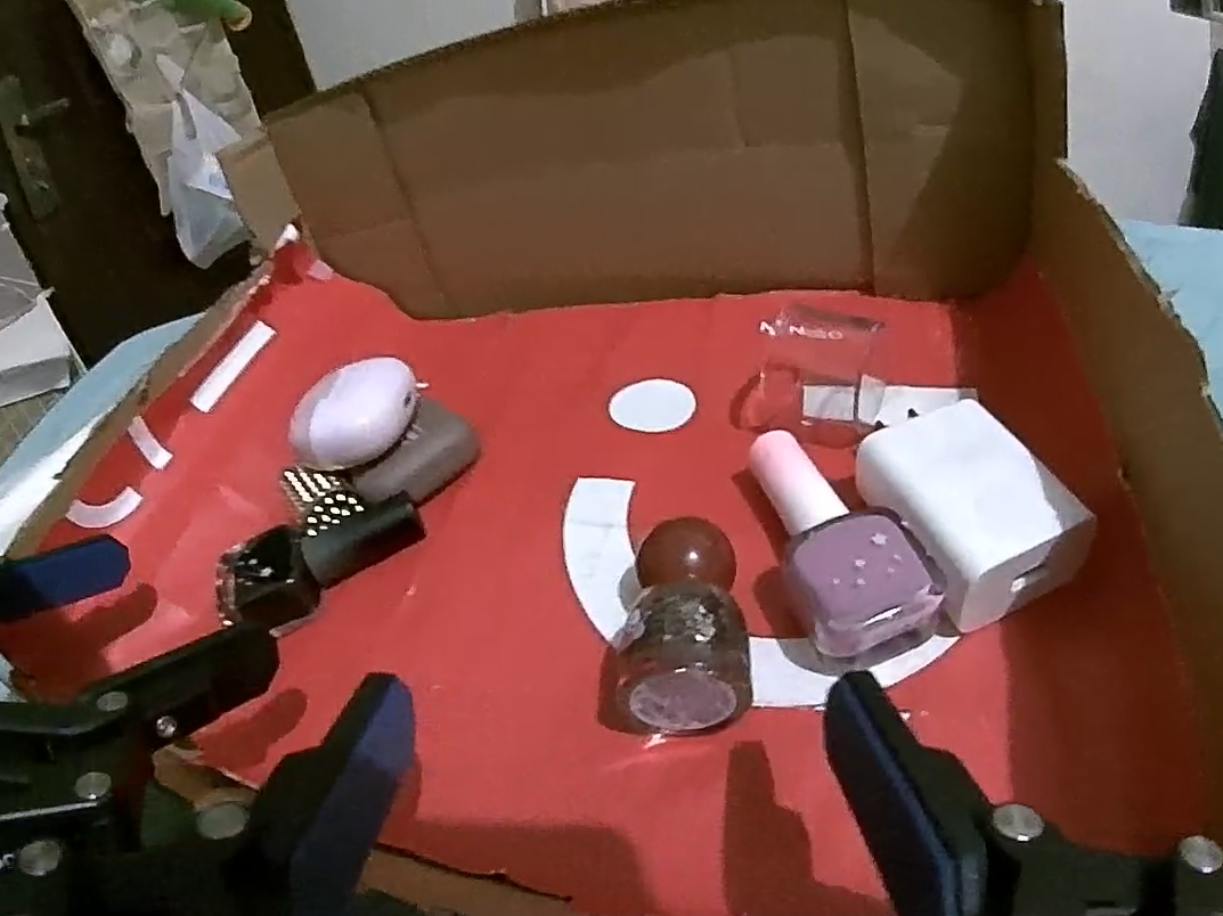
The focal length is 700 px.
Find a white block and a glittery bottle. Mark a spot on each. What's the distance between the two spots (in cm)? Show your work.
White block: at (1003, 529), depth ~ 15.1 cm
Glittery bottle: at (681, 647), depth ~ 15.0 cm
Offset in the image plane ~ 8.4 cm
Depth offset = 15.1 - 15.0 = 0.1 cm
Distance = sqrt(offset in the image plane**2 + depth offset**2) = sqrt(8.4**2 + 0.1**2) = 8.4 cm
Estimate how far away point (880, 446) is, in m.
0.184
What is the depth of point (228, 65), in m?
0.996
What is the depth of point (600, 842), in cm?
14.6
